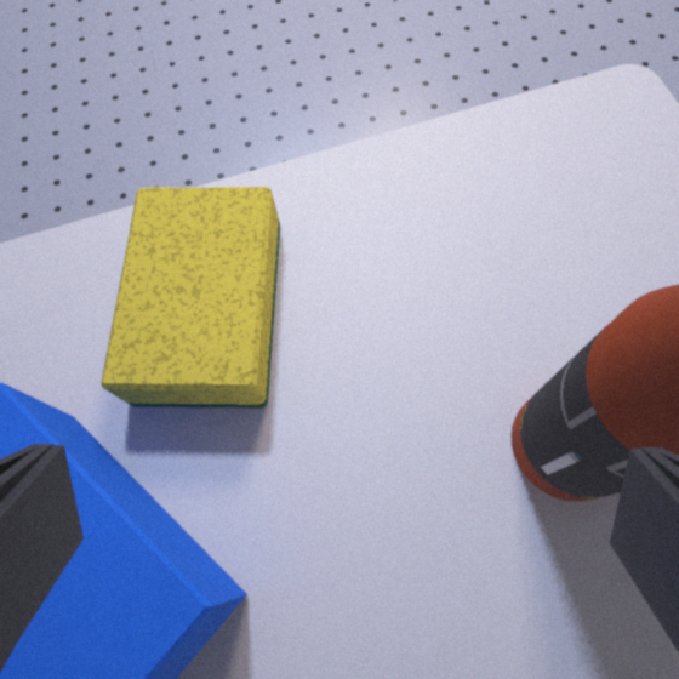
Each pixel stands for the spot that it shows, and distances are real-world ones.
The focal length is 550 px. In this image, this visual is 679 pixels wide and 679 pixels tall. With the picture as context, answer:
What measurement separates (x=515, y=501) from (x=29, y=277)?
24.2 cm

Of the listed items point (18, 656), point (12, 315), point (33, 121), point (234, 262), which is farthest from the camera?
point (33, 121)

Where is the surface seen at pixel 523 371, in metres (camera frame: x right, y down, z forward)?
(0.079, 0.014, 0.235)

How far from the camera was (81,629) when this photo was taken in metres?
0.16

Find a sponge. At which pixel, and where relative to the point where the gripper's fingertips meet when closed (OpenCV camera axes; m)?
(195, 300), offset (-0.059, -0.040, 0.136)

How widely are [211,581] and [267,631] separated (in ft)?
0.13

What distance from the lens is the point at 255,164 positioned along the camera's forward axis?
0.28 metres

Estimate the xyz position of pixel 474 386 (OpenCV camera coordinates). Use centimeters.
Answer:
(5.8, 2.0, 23.4)

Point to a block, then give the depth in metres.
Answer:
(119, 572), 0.163 metres

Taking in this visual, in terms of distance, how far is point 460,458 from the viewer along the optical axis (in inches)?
8.78

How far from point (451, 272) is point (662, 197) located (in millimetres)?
111

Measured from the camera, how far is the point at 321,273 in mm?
257

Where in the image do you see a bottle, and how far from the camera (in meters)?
(605,404), 0.139 meters

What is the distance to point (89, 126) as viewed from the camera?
29.7 cm

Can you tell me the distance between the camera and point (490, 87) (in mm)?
295

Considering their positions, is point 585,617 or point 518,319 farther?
point 518,319

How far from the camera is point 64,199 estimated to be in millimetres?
280

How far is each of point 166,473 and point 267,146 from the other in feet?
0.56

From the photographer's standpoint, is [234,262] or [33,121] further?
[33,121]

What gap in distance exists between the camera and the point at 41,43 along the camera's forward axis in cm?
32.2
